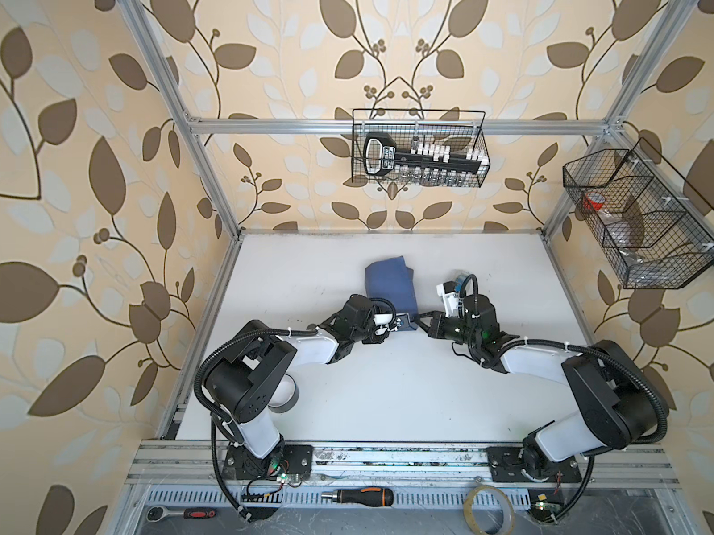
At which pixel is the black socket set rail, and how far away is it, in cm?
(381, 154), 85.0 cm
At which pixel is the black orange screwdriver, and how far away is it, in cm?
(373, 497), 69.0 cm
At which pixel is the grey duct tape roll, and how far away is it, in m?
(287, 397), 0.810 m
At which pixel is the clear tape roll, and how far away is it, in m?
(470, 497), 0.712 m
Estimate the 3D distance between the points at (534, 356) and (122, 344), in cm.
85.5
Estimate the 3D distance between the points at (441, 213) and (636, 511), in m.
0.925
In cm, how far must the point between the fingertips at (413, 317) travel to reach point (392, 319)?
11.6
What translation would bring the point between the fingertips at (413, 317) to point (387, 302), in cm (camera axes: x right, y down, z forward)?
-7.5, -5.1, -7.9
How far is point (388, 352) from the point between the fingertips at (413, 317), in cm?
13.1
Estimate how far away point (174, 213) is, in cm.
91.6
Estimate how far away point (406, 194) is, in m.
1.129
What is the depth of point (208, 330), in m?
1.003
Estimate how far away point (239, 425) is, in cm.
49.2
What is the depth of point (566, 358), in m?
0.514
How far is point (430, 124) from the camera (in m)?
0.915
